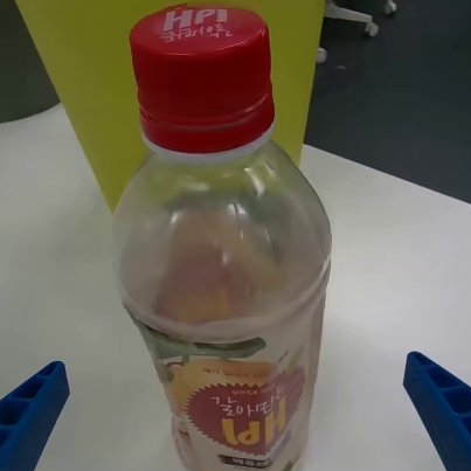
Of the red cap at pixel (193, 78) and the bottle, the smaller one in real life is the red cap.
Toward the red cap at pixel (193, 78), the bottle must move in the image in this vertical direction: up.
